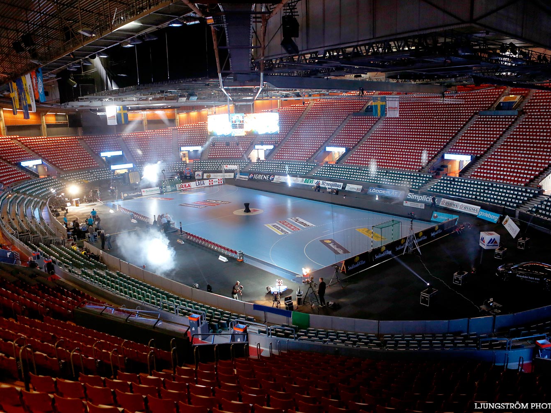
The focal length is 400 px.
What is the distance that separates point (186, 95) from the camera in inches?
1095

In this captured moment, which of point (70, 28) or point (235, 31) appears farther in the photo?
point (70, 28)

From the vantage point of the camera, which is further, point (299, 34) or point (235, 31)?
point (299, 34)

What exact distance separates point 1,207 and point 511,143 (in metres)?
38.1

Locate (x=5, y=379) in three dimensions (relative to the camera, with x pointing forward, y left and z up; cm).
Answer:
(744, 487, -313)

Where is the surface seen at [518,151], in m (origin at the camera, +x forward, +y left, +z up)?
(30.86, -18.99, 4.30)

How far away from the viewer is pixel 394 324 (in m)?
13.3

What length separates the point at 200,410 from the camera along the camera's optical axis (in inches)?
233

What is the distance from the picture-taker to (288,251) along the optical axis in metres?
23.1

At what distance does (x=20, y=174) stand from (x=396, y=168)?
1389 inches

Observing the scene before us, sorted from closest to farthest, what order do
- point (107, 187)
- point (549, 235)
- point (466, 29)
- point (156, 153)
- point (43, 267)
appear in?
point (466, 29) → point (43, 267) → point (549, 235) → point (107, 187) → point (156, 153)

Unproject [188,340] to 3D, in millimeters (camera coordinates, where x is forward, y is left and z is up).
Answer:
(9630, 2057, -3185)

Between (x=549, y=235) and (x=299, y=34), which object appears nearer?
(x=299, y=34)

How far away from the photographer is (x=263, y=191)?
41433 mm

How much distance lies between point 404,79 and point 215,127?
13.6 metres

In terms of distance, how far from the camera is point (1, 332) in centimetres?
870

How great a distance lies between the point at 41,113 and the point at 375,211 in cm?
4076

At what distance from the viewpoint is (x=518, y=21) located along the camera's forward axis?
12498mm

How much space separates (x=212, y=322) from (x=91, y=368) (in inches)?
232

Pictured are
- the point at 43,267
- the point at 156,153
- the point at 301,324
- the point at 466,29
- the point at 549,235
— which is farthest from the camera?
the point at 156,153

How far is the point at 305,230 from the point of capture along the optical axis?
88.2 ft

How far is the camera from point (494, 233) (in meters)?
20.4

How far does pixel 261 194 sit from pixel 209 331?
2739cm
